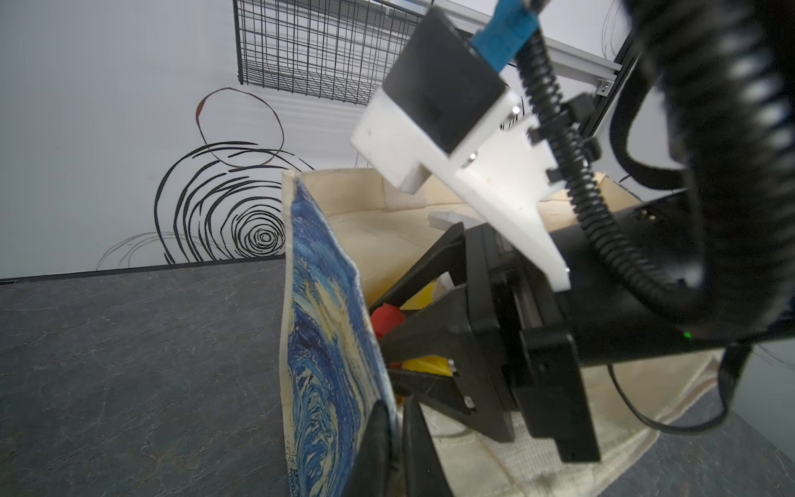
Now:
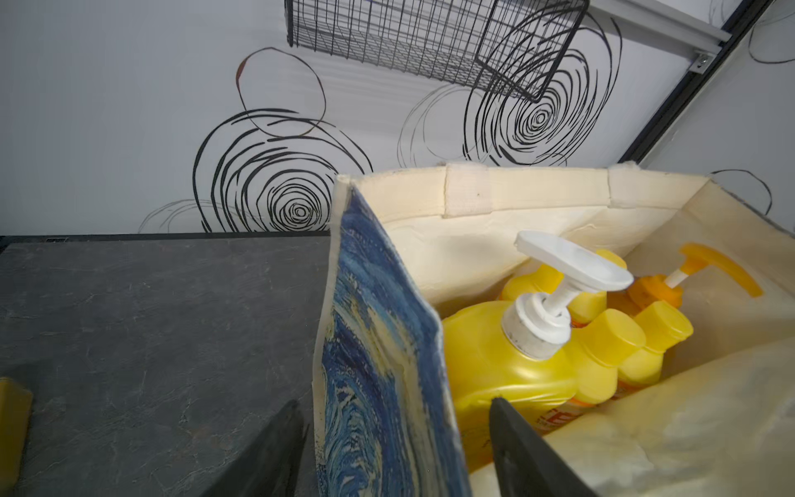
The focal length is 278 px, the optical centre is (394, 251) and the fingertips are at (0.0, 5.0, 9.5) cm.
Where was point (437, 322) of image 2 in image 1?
[355, 268]
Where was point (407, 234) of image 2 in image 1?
[352, 226]
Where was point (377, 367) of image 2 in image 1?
[326, 336]
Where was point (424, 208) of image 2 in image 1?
[365, 202]
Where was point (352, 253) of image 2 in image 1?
[302, 238]
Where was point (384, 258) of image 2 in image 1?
[321, 232]
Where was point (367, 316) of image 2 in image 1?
[316, 291]
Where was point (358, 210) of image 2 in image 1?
[302, 198]
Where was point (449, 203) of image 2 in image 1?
[387, 199]
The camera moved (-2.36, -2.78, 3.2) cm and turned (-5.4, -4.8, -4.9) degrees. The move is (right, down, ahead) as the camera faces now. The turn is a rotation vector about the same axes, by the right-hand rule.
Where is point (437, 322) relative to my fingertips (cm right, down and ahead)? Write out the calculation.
Match in image 1: (355, 268)
Lens distortion: small
With the camera's turn undone = (355, 268) rotated by (5.4, 4.8, 4.9) degrees = (378, 239)
Parallax in y = 239 - 322 = -83 px
Pixels from centre = 239 - 251 = -12 px
Depth = (focal length × move down - pixels from centre × move ahead) / parallax = (278 × (-2.78) - (-12) × 3.2) / (-83) = (-772.84 - (-38.4)) / (-83) = -734.44 / (-83) = 8.8 cm
Right of the camera ≈ 1.3 cm
Down from the camera ≈ 2.1 cm
Offset = (right, down, depth) - fingertips = (1.3, 2.1, 8.8) - (0.0, 5.0, 9.5) = (1.3, -2.9, -0.7) cm
Between the fingers? no
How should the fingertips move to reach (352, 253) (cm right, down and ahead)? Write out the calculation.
Match in image 1: (302, 238)
Lens distortion: small
With the camera's turn undone = (302, 238) rotated by (5.4, 4.8, 4.9) degrees = (329, 205)
Parallax in y = 205 - 253 = -48 px
Pixels from centre = 205 - 251 = -46 px
Depth = (focal length × move down - pixels from centre × move ahead) / parallax = (278 × (-2.78) - (-46) × 3.2) / (-48) = (-772.84 - (-147.2)) / (-48) = -625.64 / (-48) = 13.0 cm
Right of the camera = (x - centre x) × depth / focal length = (352 - 394) × 13.0 / 278 = -2.0 cm
Down from the camera = (y - centre y) × depth / focal length = (253 - 251) × 13.0 / 278 = 0.1 cm
Offset = (right, down, depth) - fingertips = (-2.0, 0.1, 13.0) - (0.0, 5.0, 9.5) = (-2.0, -4.9, 3.5) cm
Between the fingers? no
